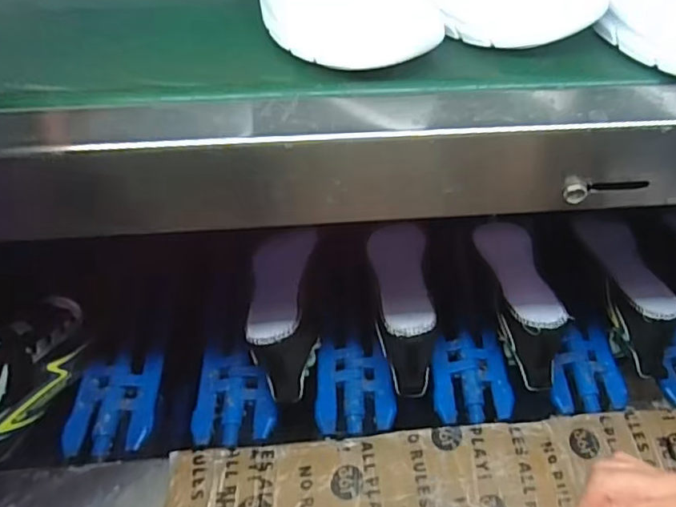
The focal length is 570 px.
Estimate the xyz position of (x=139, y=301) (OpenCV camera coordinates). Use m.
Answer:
(-0.277, 0.069, 0.870)

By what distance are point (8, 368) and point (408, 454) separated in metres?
0.434

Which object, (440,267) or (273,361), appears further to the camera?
(440,267)

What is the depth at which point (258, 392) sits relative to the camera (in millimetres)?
711

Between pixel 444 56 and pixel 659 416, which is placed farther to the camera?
pixel 659 416

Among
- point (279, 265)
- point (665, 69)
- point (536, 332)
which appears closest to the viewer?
point (665, 69)

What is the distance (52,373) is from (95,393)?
0.052 m

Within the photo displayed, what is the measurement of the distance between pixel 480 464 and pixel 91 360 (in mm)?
491

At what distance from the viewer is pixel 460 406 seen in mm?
666

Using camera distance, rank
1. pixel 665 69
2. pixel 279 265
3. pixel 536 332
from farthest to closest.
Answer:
pixel 279 265 > pixel 536 332 > pixel 665 69

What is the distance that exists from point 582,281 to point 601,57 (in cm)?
44.0

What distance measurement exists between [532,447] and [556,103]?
1.295 feet

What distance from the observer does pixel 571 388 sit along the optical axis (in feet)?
2.166

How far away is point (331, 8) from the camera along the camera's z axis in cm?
39.1

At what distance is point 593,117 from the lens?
330 millimetres

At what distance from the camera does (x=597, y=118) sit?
1.081 ft

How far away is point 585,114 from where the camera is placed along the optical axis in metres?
0.331

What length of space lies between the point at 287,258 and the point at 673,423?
0.502 meters

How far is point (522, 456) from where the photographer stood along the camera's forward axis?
0.579 metres

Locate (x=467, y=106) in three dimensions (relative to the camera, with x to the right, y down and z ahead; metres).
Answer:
(0.083, -0.093, 0.350)

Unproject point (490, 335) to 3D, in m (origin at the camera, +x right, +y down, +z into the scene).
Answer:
(0.202, 0.107, 0.723)

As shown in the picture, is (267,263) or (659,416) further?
(267,263)

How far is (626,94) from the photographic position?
0.343 meters
